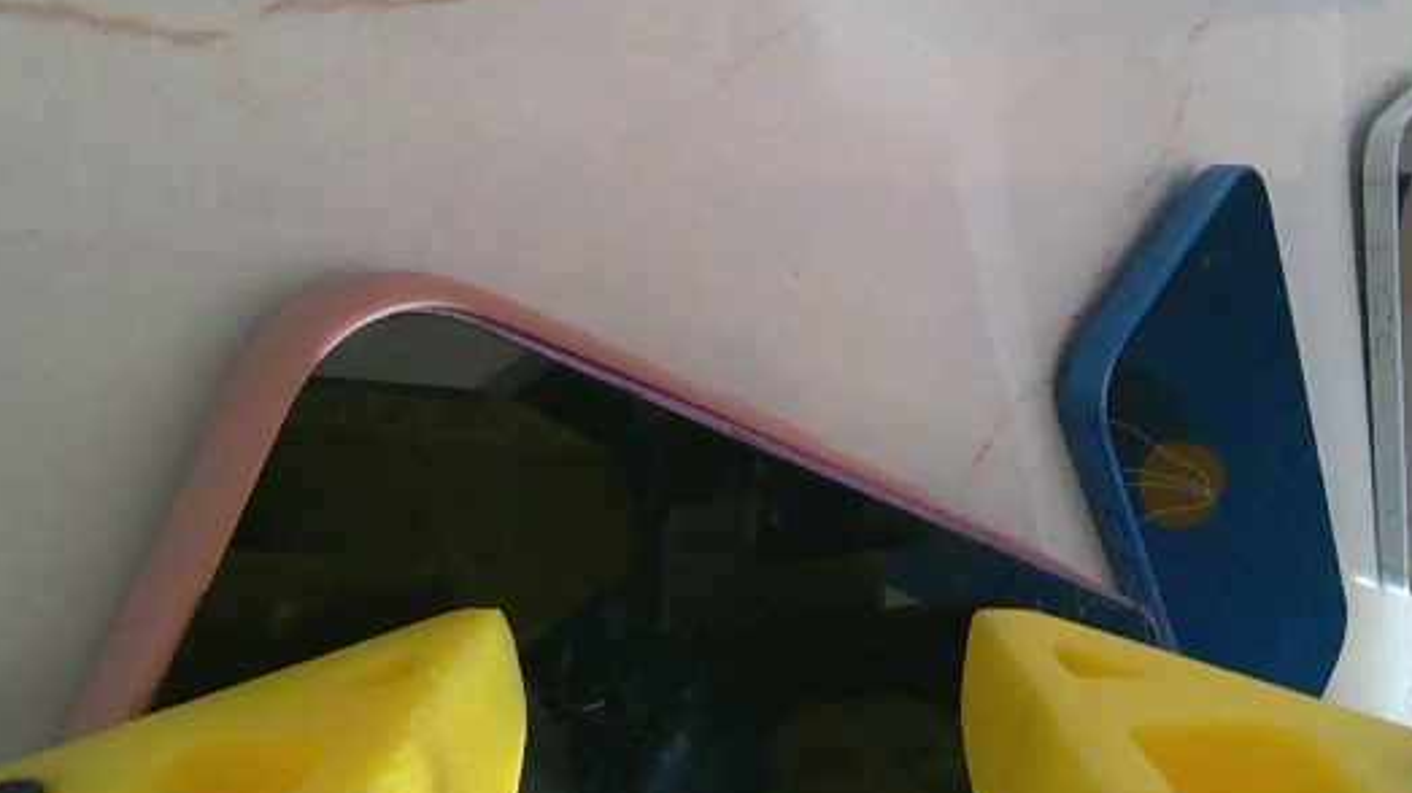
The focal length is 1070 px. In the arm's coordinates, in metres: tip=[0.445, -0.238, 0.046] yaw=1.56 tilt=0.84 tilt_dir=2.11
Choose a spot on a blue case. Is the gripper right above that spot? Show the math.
Blue case: pixel (1183, 387)
Where the gripper would land: (610, 613)
Gap right in the image ~ 0.130 m
Gap up in the image ~ 0.007 m
Image right, in the arm's axes = (cos(yaw), sin(yaw)) = (cos(1.56), sin(1.56)) = (0.011, 1.000)
Image up, in the arm's axes = (-sin(yaw), cos(yaw)) = (-1.000, 0.011)
Move = gap right * image right + gap up * image up = 0.130 * (0.011, 1.000) + 0.007 * (-1.000, 0.011) = (-0.006, 0.130) m
New position = tip + move = (0.445, -0.238) + (-0.006, 0.130) = (0.439, -0.108) m
Length of the move = sqrt((-0.006)**2 + 0.130**2) = 0.130 m
Lined up (within 0.02 m)? 0.130 >= 0.02, so no
